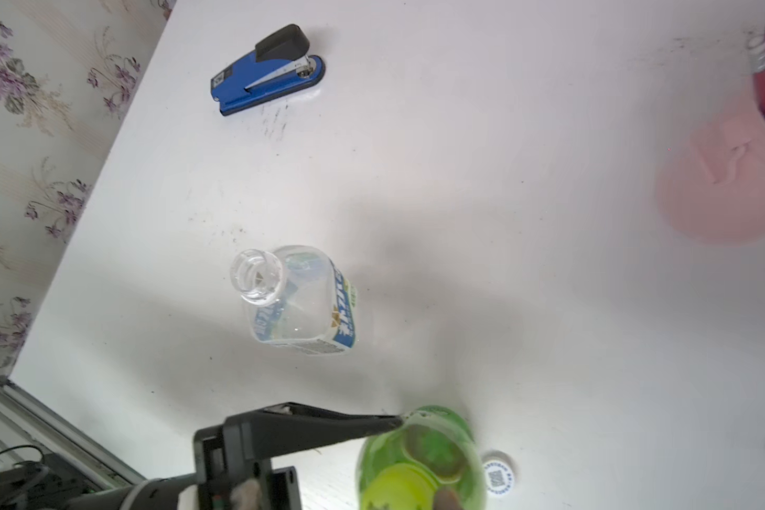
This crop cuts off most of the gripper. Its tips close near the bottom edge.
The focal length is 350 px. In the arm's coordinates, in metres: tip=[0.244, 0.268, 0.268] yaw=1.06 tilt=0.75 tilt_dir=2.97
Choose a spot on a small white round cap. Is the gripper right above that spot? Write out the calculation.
Small white round cap: pixel (497, 476)
Going straight down, the gripper lands at: (424, 431)
Offset right in the image ≈ 0.062 m
Offset up in the image ≈ -0.034 m
Image right, in the arm's axes = (cos(yaw), sin(yaw)) = (cos(1.06), sin(1.06)) = (0.489, 0.872)
Image up, in the arm's axes = (-sin(yaw), cos(yaw)) = (-0.872, 0.489)
Move = offset right × image right + offset up × image up = 0.062 × (0.489, 0.872) + (-0.034) × (-0.872, 0.489) = (0.060, 0.037) m
Target = tip + move = (0.244, 0.268) + (0.060, 0.037) = (0.304, 0.305) m
Length of the move = √(0.060² + 0.037²) = 0.070 m
Lined up (within 0.02 m)? 0.070 ≥ 0.02, so no
